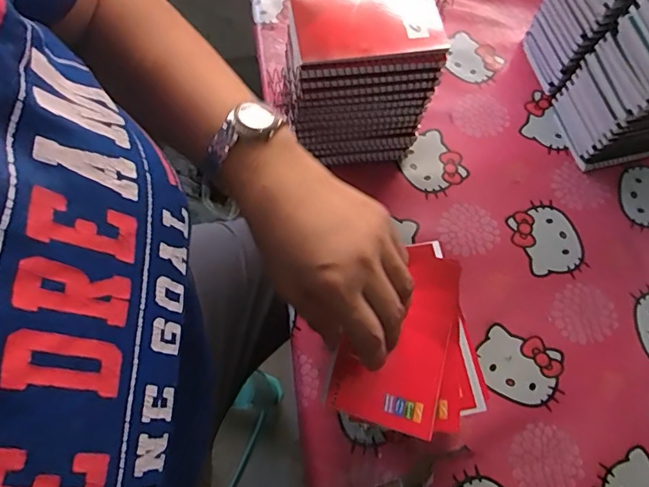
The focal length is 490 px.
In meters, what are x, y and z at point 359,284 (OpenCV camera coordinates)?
(0.020, 0.023, 0.278)

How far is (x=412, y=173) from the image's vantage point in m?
0.56

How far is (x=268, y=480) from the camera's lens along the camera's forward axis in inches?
40.88

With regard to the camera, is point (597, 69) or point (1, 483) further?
point (597, 69)

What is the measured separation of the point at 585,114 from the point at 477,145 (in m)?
0.12

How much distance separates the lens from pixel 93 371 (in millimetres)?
209

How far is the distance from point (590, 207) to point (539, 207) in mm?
59

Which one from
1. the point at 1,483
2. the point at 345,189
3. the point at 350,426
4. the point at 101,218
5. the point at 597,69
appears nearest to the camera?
the point at 1,483

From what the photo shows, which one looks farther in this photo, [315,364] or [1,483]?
[315,364]

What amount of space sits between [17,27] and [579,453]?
52.3 cm

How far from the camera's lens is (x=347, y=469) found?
1.438 ft

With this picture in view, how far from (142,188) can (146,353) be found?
8.1 centimetres

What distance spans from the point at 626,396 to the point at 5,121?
540mm

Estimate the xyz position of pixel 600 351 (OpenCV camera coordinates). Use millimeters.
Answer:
(275, 108, 490)

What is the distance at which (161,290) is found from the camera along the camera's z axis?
0.25 metres

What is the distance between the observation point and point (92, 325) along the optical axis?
21.3cm

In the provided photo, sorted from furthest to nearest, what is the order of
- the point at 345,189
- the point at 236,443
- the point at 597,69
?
the point at 236,443 → the point at 597,69 → the point at 345,189

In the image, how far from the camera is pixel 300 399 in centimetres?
46.8

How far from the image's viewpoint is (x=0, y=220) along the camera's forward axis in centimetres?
18.7

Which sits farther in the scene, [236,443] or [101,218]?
[236,443]

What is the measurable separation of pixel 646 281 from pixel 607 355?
0.319ft

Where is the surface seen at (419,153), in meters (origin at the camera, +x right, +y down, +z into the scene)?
(0.109, -0.103, 0.568)

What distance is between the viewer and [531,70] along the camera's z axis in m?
0.62
